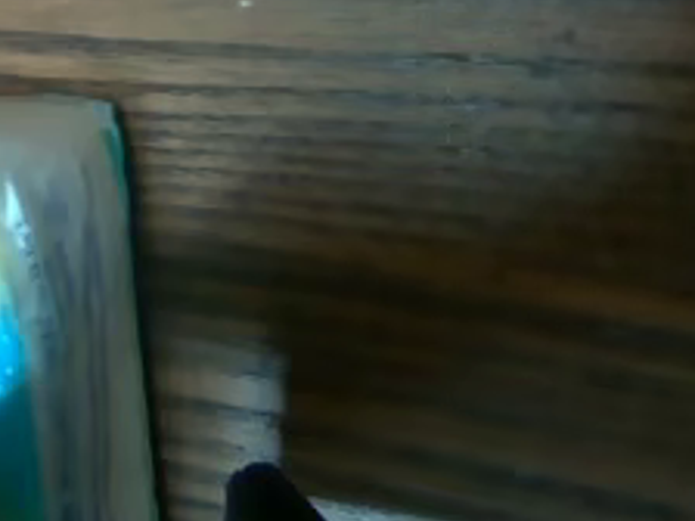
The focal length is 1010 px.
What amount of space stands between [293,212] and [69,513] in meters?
0.034

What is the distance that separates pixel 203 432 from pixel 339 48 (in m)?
0.044

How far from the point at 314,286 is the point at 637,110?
3.2 cm

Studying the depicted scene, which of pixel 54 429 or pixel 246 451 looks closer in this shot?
pixel 54 429

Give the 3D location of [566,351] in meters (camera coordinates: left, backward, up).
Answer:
(-0.018, -0.093, -0.007)

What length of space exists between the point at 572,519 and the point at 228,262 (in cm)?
3.8

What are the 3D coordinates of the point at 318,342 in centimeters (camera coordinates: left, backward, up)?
(0.3, -9.9, -0.8)

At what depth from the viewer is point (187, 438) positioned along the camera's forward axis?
0.108 meters

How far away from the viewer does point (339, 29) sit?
86 mm

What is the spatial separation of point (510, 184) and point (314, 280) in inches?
0.79

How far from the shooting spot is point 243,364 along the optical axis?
4.04 inches

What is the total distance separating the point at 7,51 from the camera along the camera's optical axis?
0.311 feet

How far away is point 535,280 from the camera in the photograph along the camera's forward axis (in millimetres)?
92

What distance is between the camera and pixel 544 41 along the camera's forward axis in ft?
0.272

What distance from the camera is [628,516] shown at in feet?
0.323

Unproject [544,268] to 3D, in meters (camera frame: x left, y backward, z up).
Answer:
(-0.016, -0.091, 0.000)

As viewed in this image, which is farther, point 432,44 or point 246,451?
point 246,451

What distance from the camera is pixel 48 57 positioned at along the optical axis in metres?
0.094

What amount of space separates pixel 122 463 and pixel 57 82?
3.8 cm

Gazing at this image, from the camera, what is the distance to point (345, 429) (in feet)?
0.337
